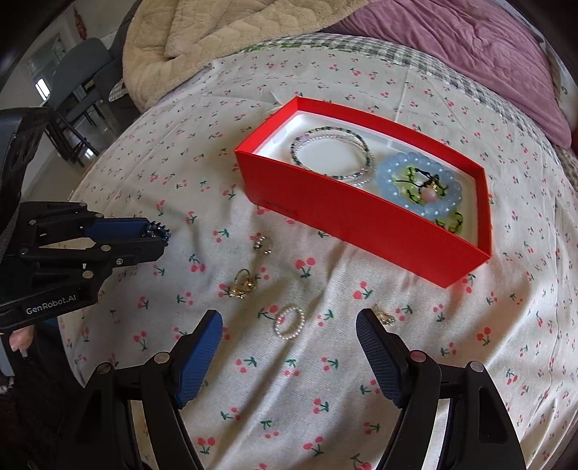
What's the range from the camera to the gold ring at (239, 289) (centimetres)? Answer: 15.7 cm
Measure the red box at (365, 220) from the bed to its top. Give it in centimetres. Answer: 5.3 cm
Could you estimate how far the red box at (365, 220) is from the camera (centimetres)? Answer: 13.1 cm
